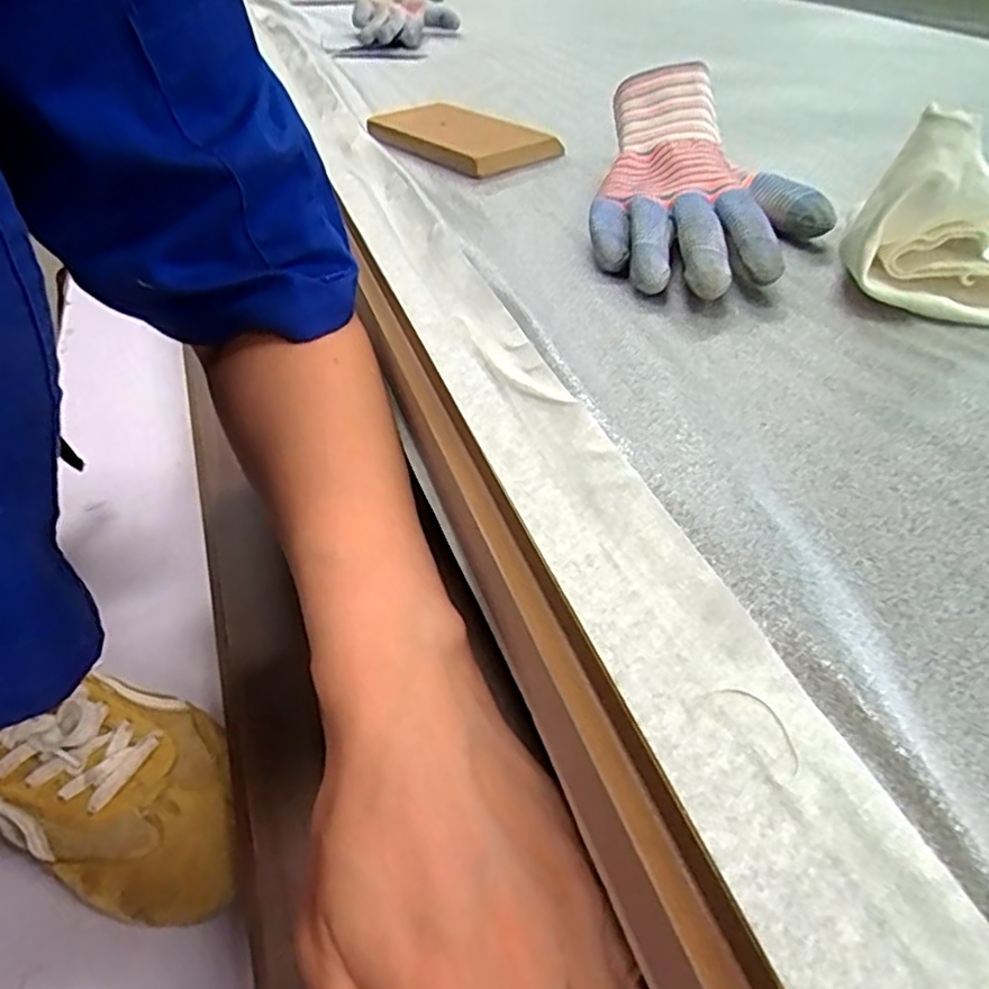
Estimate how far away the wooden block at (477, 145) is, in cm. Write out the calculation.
Edges: (373, 115), (540, 163)
Physical size ≈ 12.6 cm
Apparent size = √((540 - 373)² + (163 - 115)²) = 174 px
Focal length ≈ 680 px
Distance from the camera = focal length · physical size / apparent size = 680 · 12.6 / 174 = 49.2 cm
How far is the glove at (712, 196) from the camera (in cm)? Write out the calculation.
Edges: (588, 216), (836, 214)
Physical size ≈ 13.4 cm
Apparent size = √((836 - 588)² + (216 - 214)²) = 248 px
Distance from the camera = focal length · physical size / apparent size = 680 · 13.4 / 248 = 36.7 cm
